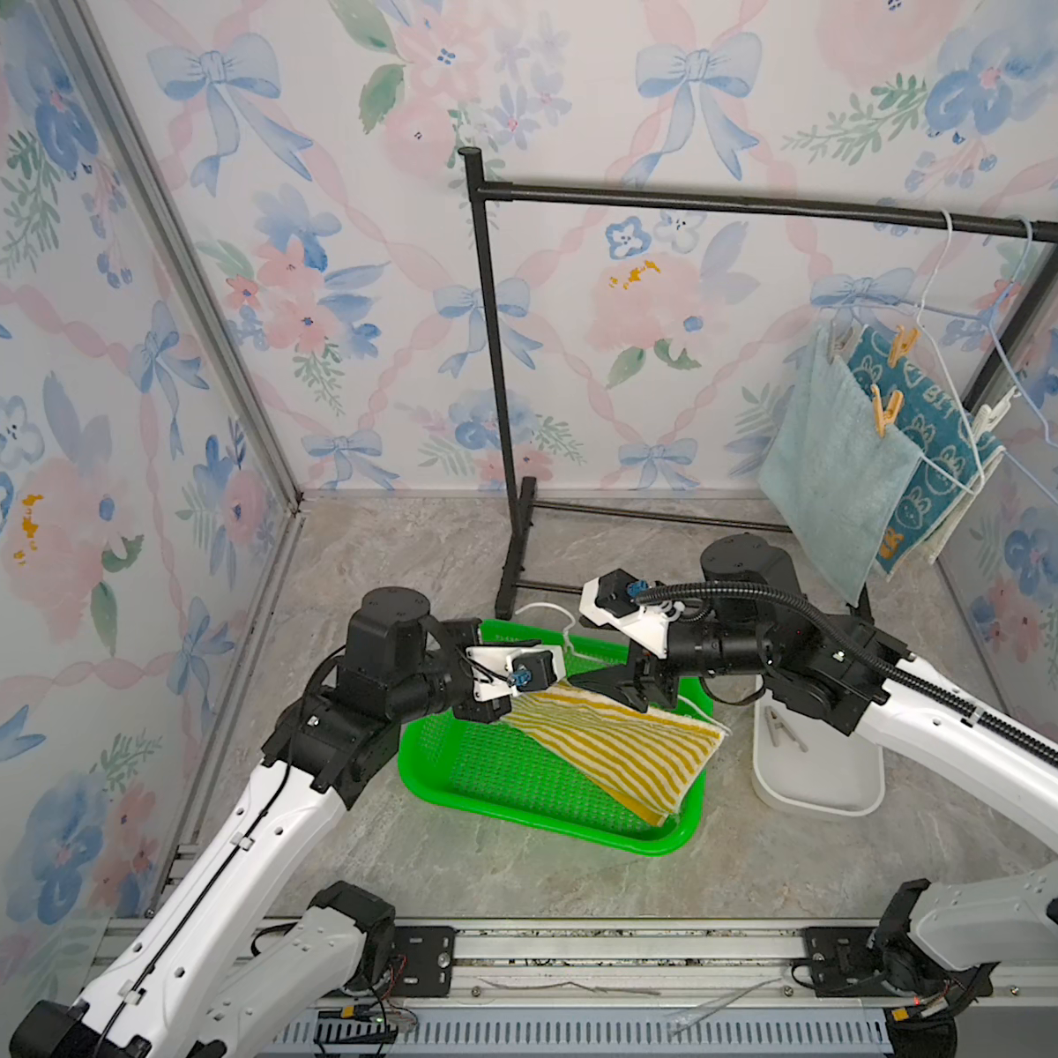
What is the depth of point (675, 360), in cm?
106.3
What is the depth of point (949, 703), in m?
0.476
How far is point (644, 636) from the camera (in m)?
0.575
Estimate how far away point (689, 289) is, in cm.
96.8
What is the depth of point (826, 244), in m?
0.920
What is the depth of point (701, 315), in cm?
100.4
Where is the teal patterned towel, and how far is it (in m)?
(904, 385), 0.853 m
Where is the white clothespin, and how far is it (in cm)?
(987, 415), 74.9 cm
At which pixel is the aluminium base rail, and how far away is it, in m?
(461, 991), 0.749 m
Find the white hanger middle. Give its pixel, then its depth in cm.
(954, 383), 70.2 cm
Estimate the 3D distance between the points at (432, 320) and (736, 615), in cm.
70.8
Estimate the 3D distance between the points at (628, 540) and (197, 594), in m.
0.690
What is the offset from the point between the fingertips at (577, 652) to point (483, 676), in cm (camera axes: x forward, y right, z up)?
-4.0, -9.1, -1.7
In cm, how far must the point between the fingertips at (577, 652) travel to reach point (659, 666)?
10.6
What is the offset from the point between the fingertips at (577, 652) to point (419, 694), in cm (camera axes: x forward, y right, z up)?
-8.0, -14.3, -2.6
